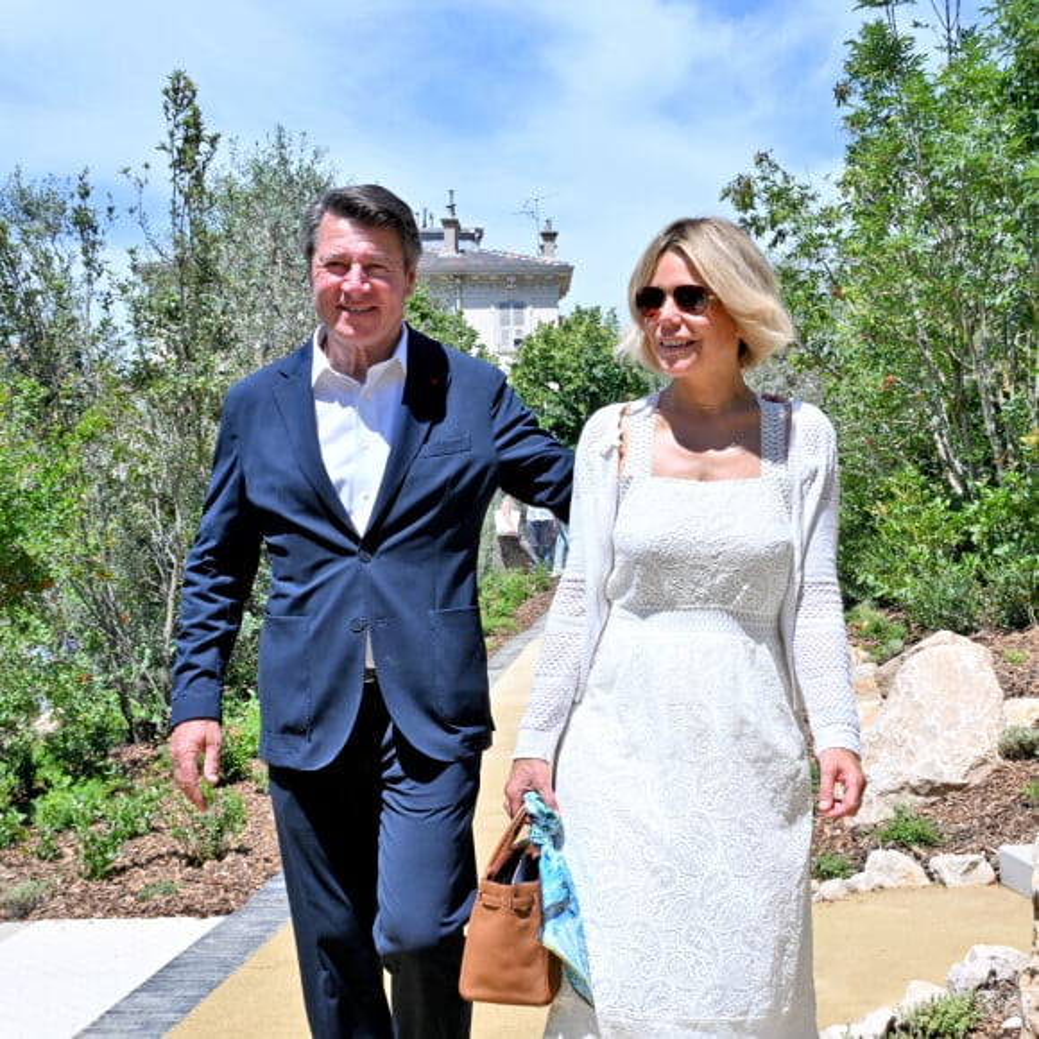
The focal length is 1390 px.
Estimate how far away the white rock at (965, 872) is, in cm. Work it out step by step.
Edge pixels: (928, 871), (995, 872)
Actual span ≈ 25.9 cm
Apparent span = √((995 − 928)² + (872 − 871)²) = 67 px
Depth = focal length × actual span ÷ apparent span = 1390 × 25.9 ÷ 67 = 537.3 cm
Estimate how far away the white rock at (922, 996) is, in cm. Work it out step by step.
Edge pixels: (898, 1009), (946, 988)
Actual span ≈ 14.3 cm
Apparent span = √((946 − 898)² + (1009 − 988)²) = 52 px
Depth = focal length × actual span ÷ apparent span = 1390 × 14.3 ÷ 52 = 382.2 cm
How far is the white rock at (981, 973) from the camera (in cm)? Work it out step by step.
Edge pixels: (946, 979), (1027, 955)
Actual span ≈ 23.8 cm
Apparent span = √((1027 − 946)² + (979 − 955)²) = 84 px
Depth = focal length × actual span ÷ apparent span = 1390 × 23.8 ÷ 84 = 393.8 cm
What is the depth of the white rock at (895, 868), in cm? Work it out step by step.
Edge pixels: (849, 882), (928, 877)
Actual span ≈ 31.1 cm
Apparent span = √((928 − 849)² + (882 − 877)²) = 79 px
Depth = focal length × actual span ÷ apparent span = 1390 × 31.1 ÷ 79 = 547.2 cm
